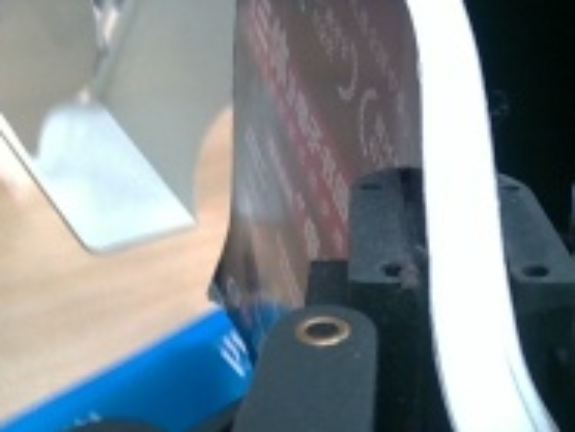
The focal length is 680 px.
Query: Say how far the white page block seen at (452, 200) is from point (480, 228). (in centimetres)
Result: ~0.5 cm.
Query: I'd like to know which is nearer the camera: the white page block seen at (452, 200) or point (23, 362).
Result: The white page block seen at (452, 200).
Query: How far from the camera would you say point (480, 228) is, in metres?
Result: ~0.082 m.
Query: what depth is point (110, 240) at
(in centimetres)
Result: ~44.8 cm.
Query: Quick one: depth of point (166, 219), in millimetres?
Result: ~484 mm.
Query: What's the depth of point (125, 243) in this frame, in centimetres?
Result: ~45.4 cm.
